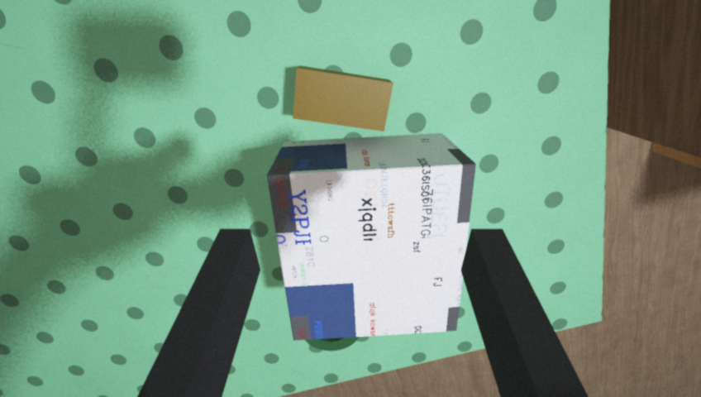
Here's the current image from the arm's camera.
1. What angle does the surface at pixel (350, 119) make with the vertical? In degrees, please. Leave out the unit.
90
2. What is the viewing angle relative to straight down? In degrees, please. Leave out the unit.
25
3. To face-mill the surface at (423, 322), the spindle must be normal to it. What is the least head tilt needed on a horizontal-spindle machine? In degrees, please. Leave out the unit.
90
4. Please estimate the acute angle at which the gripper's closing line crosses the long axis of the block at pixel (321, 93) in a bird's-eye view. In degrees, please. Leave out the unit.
9
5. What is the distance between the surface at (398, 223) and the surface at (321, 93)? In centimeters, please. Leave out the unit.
10
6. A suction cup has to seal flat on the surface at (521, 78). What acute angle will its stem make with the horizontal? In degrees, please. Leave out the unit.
90
